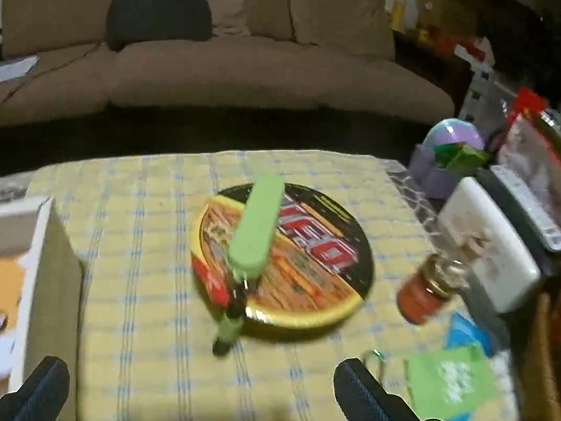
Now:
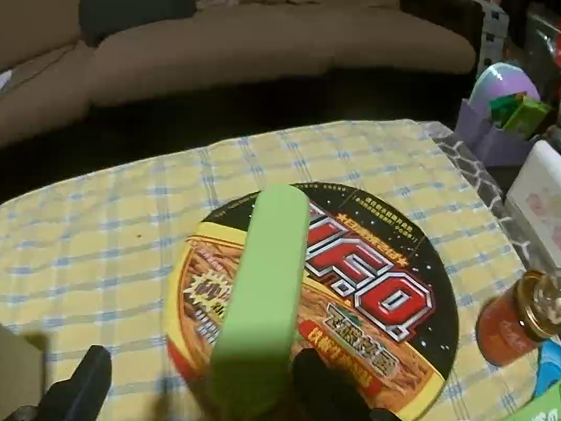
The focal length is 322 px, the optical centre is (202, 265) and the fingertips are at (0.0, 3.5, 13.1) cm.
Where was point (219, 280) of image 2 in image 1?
[224, 227]
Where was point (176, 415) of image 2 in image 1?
[183, 317]
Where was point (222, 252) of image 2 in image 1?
[227, 212]
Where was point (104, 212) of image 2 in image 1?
[135, 185]
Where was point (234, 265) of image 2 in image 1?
[234, 220]
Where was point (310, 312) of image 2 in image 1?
[278, 251]
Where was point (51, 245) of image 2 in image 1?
[90, 202]
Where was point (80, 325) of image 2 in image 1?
[113, 257]
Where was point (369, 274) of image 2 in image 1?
[317, 237]
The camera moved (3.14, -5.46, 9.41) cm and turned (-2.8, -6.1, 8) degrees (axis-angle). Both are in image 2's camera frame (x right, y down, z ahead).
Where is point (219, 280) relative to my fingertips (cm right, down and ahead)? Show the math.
Same point in image 1: (224, 227)
Lens distortion: small
With the camera's turn undone = (224, 227) rotated by (2.8, 6.1, -8) degrees = (252, 205)
Disparity in y = 205 − 280 = -75 px
Pixels from centre = 205 − 265 = -60 px
Depth = (focal length × move down − pixels from centre × move ahead) ÷ disparity = (322 × (-5.46) − (-60) × 9.41) ÷ (-75) = (-1758.12 − (-564.6)) ÷ (-75) = -1193.52 ÷ (-75) = 15.9 cm
Right of the camera = (x − centre x) × depth ÷ focal length = (219 − 202) × 15.9 ÷ 322 = 0.8 cm
Down from the camera = (y − centre y) × depth ÷ focal length = (280 − 265) × 15.9 ÷ 322 = 0.7 cm
From the fingertips = (right, down, depth) − fingertips = (0.8, 0.7, 15.9) − (0.0, 3.5, 13.1) = (0.8, -2.8, 2.8) cm
Between the fingers? no
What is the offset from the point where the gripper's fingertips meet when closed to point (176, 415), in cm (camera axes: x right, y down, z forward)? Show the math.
Same point in image 1: (183, 317)
Lens distortion: too large to triangulate
Estimated depth ≈ 16.4 cm
Right of the camera ≈ -1.5 cm
Down from the camera ≈ 8.3 cm
From the fingertips = (right, down, depth) − fingertips = (-1.5, 8.3, 16.4) − (0.0, 3.5, 13.1) = (-1.5, 4.8, 3.3) cm
Between the fingers? no
